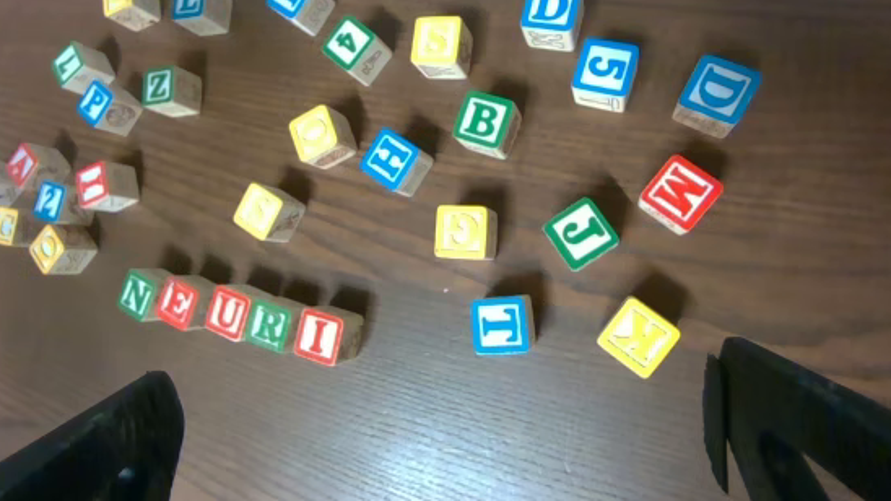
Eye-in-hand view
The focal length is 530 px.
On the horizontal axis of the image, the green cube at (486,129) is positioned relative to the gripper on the right.
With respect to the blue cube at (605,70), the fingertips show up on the left side of the frame.
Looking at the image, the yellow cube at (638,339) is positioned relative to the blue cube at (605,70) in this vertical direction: down.
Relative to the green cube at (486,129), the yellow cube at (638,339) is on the right in the image.
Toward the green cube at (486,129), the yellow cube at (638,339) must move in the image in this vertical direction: up.
